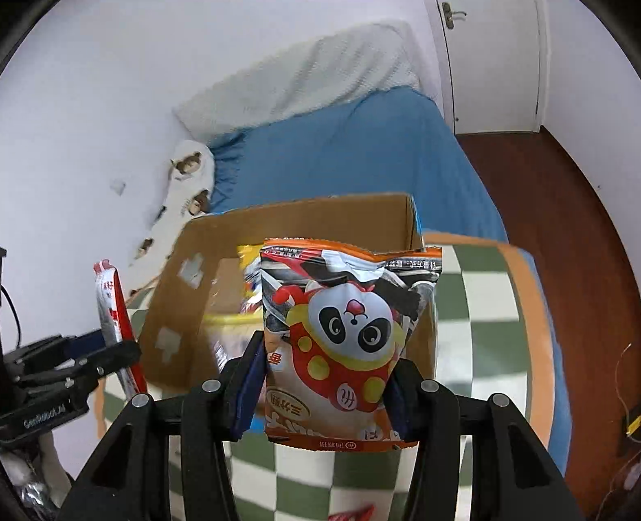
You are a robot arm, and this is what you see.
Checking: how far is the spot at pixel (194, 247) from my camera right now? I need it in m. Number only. 0.364
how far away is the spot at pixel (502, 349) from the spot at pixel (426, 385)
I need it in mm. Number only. 238
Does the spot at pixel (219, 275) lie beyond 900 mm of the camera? No
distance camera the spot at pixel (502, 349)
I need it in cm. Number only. 22.2
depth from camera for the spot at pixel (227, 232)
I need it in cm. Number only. 36.0
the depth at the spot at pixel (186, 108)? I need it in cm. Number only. 122.5
